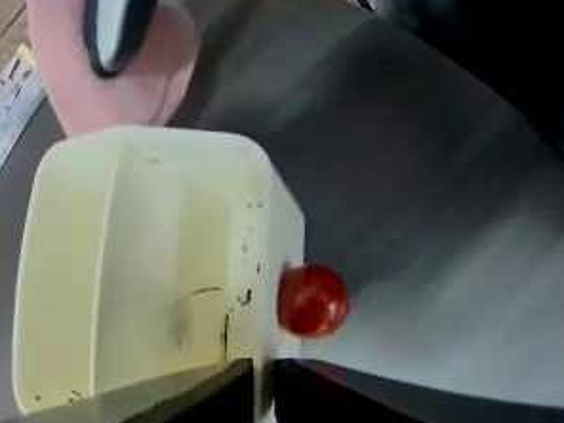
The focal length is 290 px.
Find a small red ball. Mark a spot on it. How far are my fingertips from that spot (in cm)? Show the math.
Where the fingertips would meet: at (277, 351), depth: about 11.0 cm
Small red ball: at (309, 302), depth: about 11.9 cm
Forward = object depth - fingertip depth = 11.9 - 11.0 = 0.9 cm
Right of the fingertips: about 1.4 cm
Down from the fingertips: about -1.8 cm
Distance = sqrt(forward^2 + right^2 + down^2) = sqrt(0.9^2 + 1.4^2 + (-1.8)^2) = 2.5 cm
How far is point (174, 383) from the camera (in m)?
0.083
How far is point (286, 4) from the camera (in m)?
0.223
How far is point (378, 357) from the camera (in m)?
0.147
